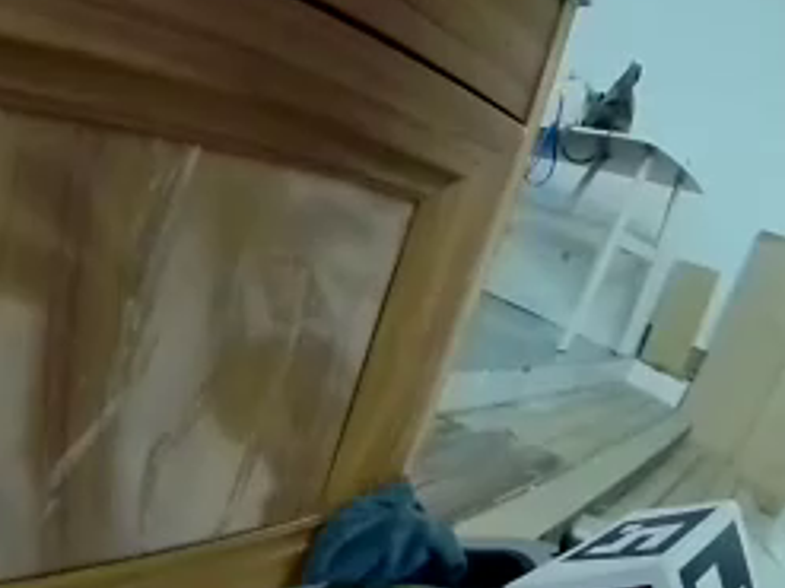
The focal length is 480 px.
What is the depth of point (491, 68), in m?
0.19
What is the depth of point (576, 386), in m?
1.58
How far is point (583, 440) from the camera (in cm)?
120.7
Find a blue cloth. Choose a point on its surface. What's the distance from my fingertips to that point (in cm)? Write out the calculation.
Where the fingertips would meet: pixel (380, 565), depth ≈ 11.0 cm
Blue cloth: pixel (376, 538), depth ≈ 25.3 cm
Ahead = object depth - fingertip depth = 25.3 - 11.0 = 14.3 cm
Right of the fingertips ≈ 0.8 cm
Down from the fingertips ≈ 5.3 cm
Distance = √(ahead² + right² + down²) = √(14.3² + 0.8² + 5.3²) = 15.3 cm
